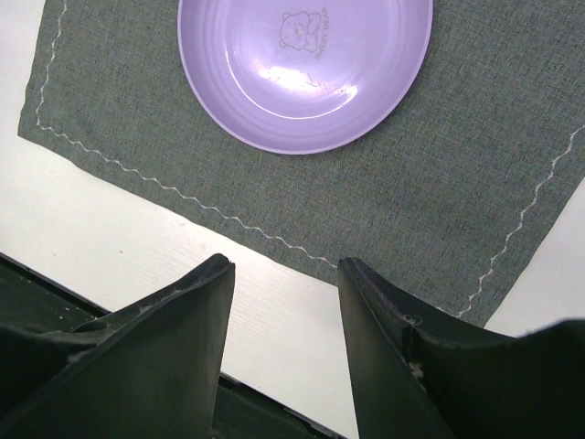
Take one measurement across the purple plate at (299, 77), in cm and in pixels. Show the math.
Real span ≈ 18.2 cm
Edges: (187, 77), (414, 77)
Span in the image = 414 - 187 = 227 px
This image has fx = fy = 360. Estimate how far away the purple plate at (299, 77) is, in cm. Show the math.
Distance from the camera = focal length · real span / span in the image = 360 · 18.2 / 227 = 28.9 cm
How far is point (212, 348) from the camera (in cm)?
11.3
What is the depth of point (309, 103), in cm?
30.4
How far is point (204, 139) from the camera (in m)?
0.33
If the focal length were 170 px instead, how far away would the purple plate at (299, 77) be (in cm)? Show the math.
Distance from the camera = focal length · real span / span in the image = 170 · 18.2 / 227 = 13.6 cm
